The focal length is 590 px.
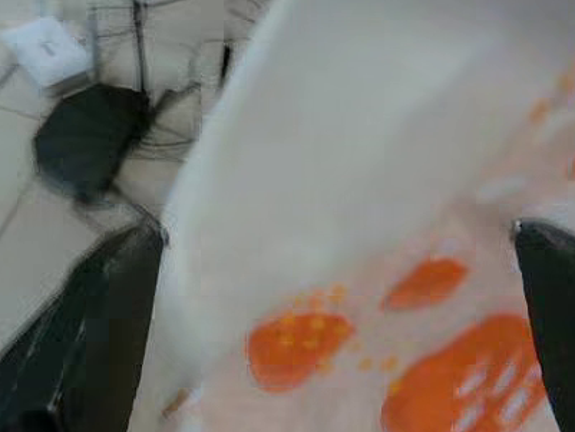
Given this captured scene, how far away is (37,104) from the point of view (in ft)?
3.036

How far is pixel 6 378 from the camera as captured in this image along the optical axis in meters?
0.072

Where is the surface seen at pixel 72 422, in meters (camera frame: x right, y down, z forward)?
(-0.027, 0.026, 0.075)

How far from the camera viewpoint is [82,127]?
89.1 centimetres

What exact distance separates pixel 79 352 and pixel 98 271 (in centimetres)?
1.1

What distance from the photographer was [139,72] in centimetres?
98.5

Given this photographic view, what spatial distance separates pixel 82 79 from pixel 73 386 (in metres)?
0.947

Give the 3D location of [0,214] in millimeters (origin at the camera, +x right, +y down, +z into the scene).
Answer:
(-406, -3, 837)

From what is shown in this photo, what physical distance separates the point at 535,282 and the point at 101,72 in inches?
38.03

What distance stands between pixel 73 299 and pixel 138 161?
0.857 metres

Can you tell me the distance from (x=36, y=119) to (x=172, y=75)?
9.20 inches

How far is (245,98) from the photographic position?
481mm

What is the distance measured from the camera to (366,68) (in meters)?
0.483

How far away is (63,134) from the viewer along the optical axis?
88.0 cm

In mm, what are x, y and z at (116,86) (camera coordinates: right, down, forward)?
(-280, -214, 960)

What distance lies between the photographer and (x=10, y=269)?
0.808 metres

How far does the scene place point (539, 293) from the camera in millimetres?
104

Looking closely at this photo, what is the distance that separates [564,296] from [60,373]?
76 mm
